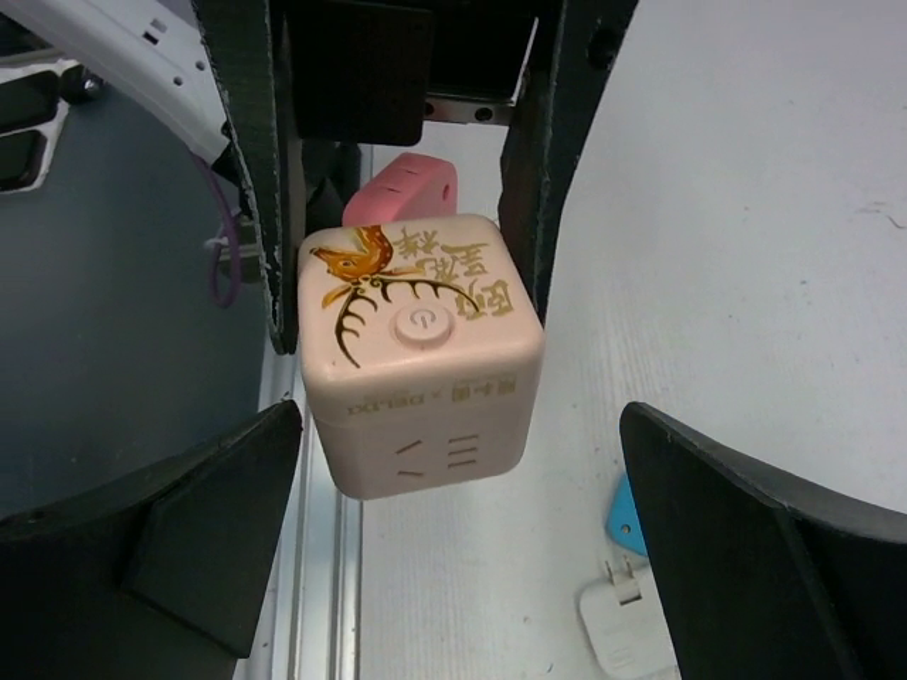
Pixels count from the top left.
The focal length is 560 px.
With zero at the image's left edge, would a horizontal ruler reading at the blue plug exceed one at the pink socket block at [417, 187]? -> yes
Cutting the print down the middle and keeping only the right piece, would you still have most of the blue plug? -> yes
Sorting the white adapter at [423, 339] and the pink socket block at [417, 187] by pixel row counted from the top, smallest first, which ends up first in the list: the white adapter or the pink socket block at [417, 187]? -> the pink socket block
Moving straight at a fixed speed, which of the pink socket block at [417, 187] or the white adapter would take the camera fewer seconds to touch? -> the white adapter
